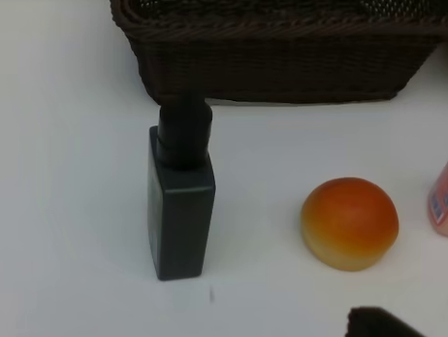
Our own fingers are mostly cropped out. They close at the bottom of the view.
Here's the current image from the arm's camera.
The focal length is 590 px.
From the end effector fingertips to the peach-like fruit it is 31.7 cm.
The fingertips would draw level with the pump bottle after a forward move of 21.0 cm.
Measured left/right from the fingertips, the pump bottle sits 1.8 cm right.
